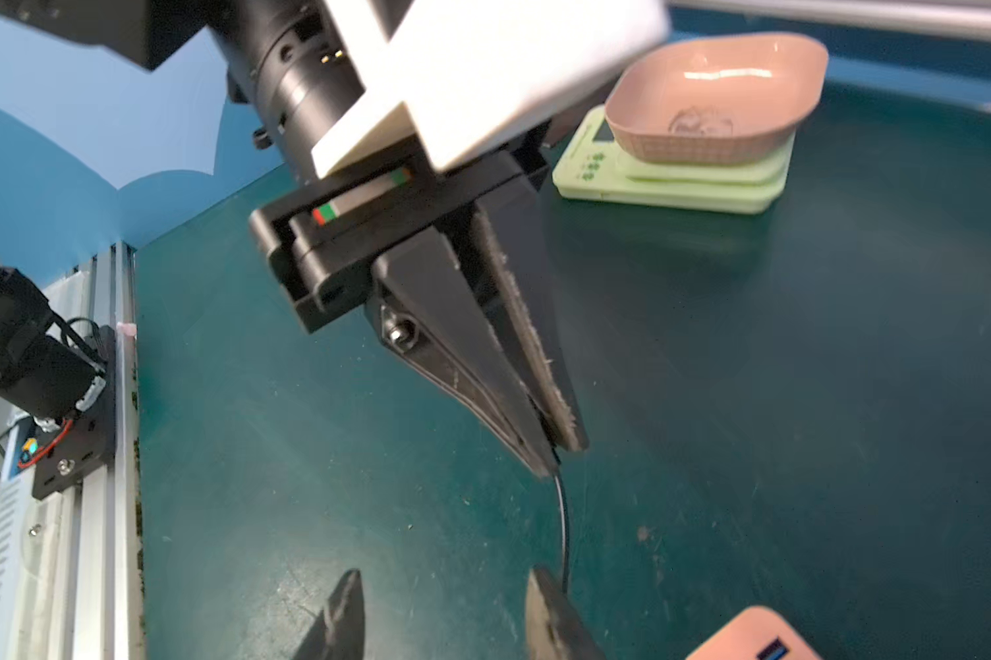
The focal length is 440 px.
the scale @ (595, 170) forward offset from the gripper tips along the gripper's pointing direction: 39 cm
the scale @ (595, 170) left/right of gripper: Right
